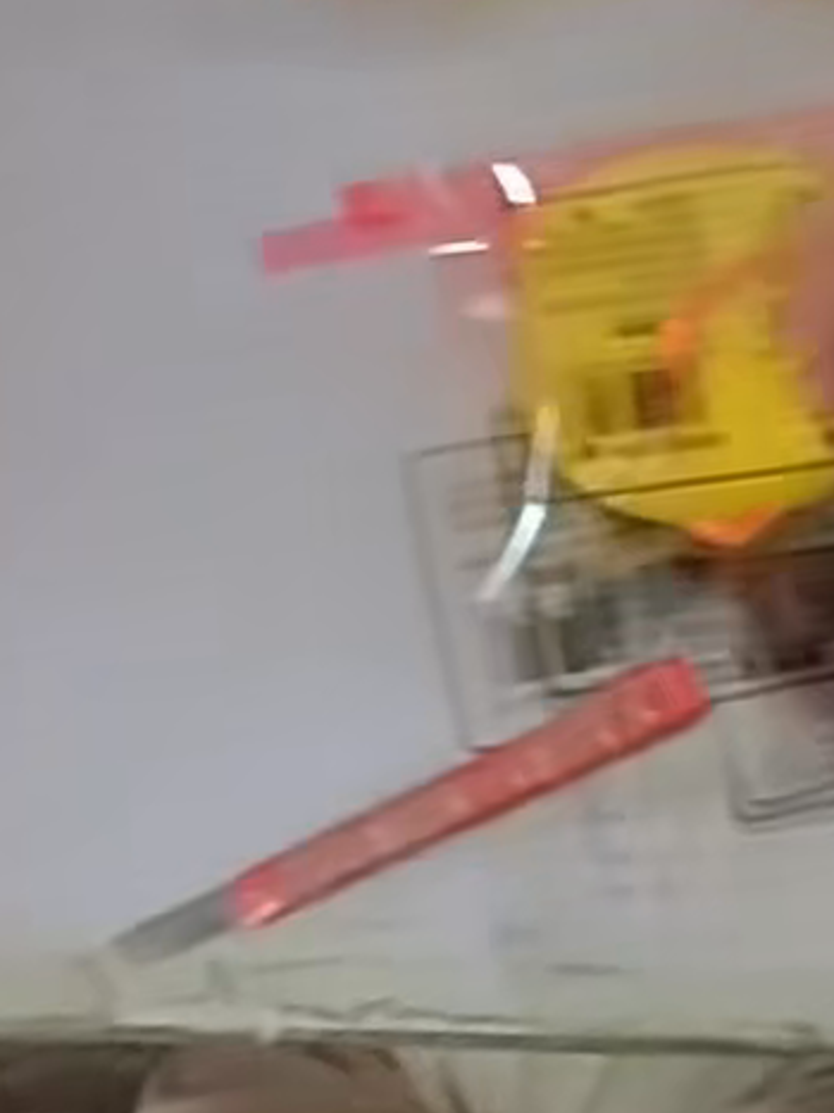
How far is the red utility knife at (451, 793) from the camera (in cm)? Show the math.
Edge pixels: (135, 961), (705, 676)
True span across the line of sight ≈ 13.9 cm
Span in pixels = √((705 - 135)² + (961 - 676)²) = 637 px
Focal length ≈ 1850 px
Distance = focal length × true span / span in pixels = 1850 × 13.9 / 637 = 40.4 cm
